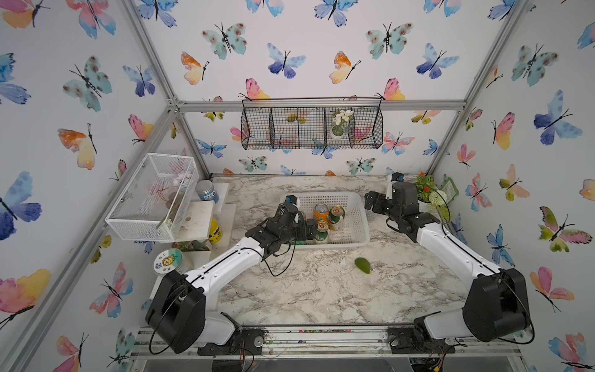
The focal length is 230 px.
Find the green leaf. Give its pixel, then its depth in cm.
(364, 265), 91.1 cm
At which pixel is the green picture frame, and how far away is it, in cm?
(450, 187), 110.4 cm
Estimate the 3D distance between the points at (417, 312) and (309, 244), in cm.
46.0
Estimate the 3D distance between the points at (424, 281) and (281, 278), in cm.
54.0
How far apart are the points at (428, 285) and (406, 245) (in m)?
0.17
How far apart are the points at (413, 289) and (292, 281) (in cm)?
44.9
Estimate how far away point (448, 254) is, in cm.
51.7
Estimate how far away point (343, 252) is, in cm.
96.2
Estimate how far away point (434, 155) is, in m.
1.17
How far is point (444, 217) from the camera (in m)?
0.96
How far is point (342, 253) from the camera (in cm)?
95.6
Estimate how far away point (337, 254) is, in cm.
95.1
